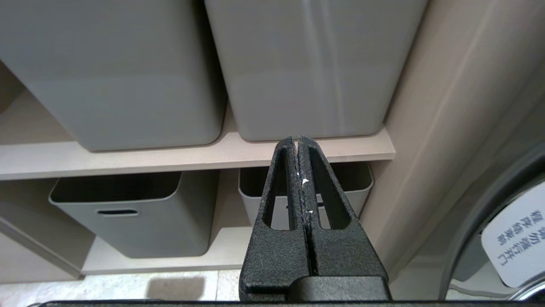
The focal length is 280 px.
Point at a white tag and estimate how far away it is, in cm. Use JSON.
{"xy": [513, 233], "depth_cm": 19.4}
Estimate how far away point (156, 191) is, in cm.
70.4
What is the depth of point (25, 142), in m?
0.474
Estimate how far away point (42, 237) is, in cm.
60.0
